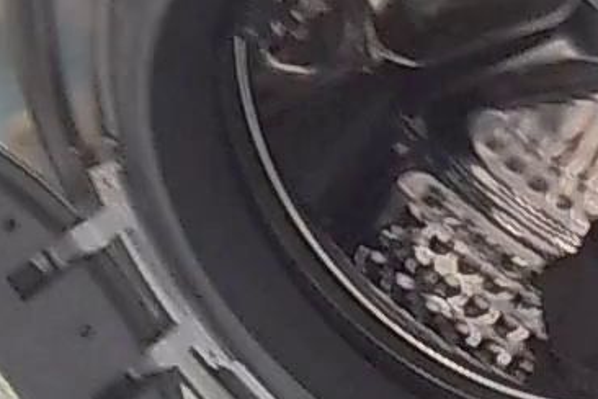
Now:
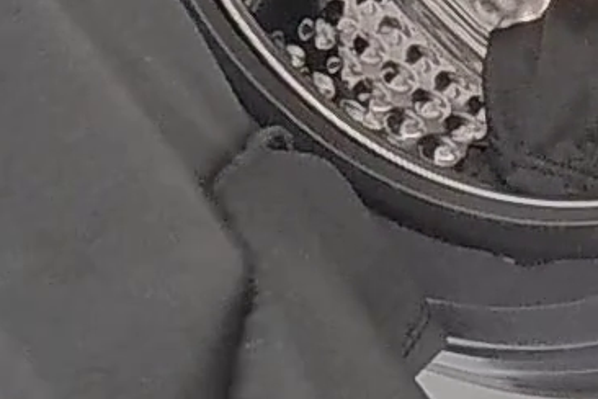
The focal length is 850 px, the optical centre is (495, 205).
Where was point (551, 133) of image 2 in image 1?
[596, 349]
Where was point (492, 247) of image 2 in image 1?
out of view
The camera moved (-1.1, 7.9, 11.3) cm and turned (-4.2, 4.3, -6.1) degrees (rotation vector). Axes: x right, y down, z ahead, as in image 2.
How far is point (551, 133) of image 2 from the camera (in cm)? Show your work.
In image 1: (596, 349)
Lens distortion: small
Corrected for the turn = (596, 349) rotated by (4.2, -4.3, 6.1) degrees = (519, 291)
Disparity in y = 291 − 133 = 158 px
Pixels from centre = 291 − 205 = 86 px
Depth = (focal length × move down − pixels from centre × move ahead) ÷ disparity = (850 × 7.9 − 86 × 11.3) ÷ 158 = (6715 − 971.8) ÷ 158 = 5743.2 ÷ 158 = 36.3 cm
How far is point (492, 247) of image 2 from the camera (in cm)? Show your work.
In image 1: out of view, so can't triangulate
Estimated depth ≈ 33.4 cm
